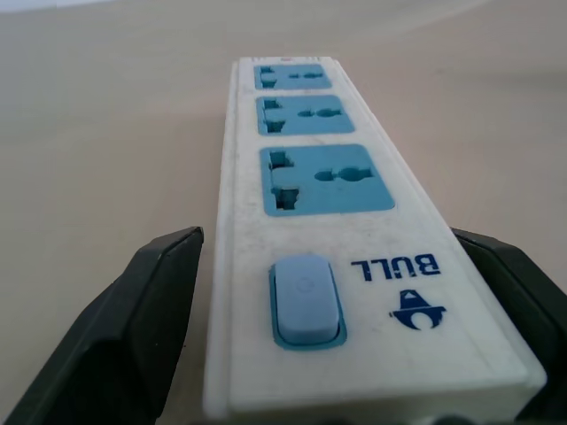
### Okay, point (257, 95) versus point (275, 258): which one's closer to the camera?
point (275, 258)

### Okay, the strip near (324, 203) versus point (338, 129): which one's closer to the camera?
the strip near (324, 203)

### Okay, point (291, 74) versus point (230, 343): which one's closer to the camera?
point (230, 343)

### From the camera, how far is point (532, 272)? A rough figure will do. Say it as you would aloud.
seven centimetres

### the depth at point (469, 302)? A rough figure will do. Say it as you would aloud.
seven centimetres

